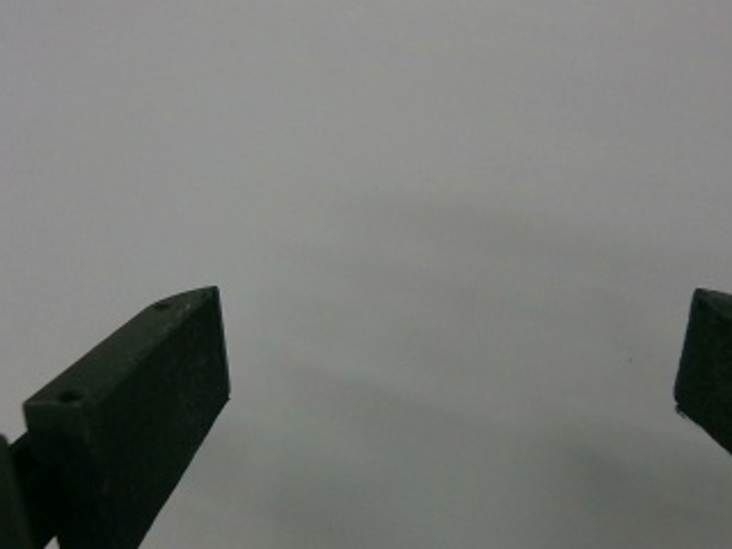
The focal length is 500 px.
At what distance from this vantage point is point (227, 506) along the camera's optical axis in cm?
11.1

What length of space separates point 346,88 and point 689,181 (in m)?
0.132

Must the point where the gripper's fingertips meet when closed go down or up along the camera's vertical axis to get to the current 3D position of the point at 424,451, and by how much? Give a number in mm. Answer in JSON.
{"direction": "down", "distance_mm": 35}

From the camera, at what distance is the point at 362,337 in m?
0.133

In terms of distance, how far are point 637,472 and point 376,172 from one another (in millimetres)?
117

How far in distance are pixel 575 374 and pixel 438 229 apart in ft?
0.193

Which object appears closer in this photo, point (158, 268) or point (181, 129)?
point (158, 268)

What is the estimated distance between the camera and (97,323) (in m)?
0.143

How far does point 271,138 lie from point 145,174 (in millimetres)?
45

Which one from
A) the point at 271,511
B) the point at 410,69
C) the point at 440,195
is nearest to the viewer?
the point at 271,511

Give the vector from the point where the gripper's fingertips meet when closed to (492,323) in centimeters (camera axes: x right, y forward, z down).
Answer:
(1.6, 2.1, 0.7)

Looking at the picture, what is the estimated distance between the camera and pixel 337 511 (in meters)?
0.108

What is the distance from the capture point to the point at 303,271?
148 mm

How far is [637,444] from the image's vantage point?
0.111m

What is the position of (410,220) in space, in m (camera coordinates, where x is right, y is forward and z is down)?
(0.014, 0.157, -0.017)

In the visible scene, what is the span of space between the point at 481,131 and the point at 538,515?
0.425 feet

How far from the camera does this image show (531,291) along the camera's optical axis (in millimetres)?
137

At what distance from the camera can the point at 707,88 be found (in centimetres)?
18.8

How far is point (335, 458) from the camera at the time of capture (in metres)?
0.115

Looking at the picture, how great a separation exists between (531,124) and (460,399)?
0.112 meters

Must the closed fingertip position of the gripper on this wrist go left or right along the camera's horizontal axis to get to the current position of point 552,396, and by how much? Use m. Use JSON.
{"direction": "right", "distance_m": 0.028}

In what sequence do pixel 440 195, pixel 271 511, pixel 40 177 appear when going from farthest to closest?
pixel 40 177
pixel 440 195
pixel 271 511

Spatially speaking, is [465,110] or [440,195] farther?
[465,110]

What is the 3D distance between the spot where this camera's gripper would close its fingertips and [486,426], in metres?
0.032

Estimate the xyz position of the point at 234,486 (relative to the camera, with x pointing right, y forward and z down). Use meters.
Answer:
(-0.029, 0.113, 0.047)

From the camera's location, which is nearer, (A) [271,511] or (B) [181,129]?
(A) [271,511]

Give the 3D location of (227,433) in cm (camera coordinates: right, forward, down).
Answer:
(-3.3, 12.1, 3.8)
